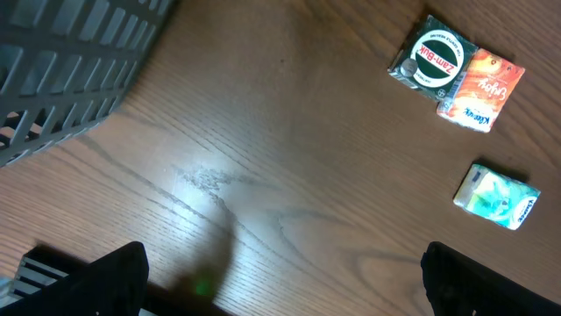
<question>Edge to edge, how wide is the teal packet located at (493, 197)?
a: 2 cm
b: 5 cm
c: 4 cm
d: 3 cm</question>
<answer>b</answer>
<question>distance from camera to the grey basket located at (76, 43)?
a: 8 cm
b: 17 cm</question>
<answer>b</answer>
